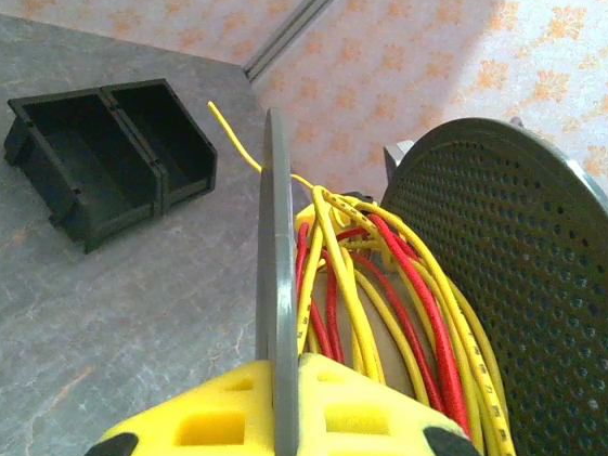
the depth at point (246, 341) (millimeters)? Return JSON.
Answer:
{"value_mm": 619}
Next, the distance between point (173, 213) and point (246, 341). I need it in millimeters. Return JSON.
Answer:
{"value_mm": 218}
Determine whether point (260, 61) is positioned farther from the camera than point (173, 213). Return JSON.
Answer:
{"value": true}
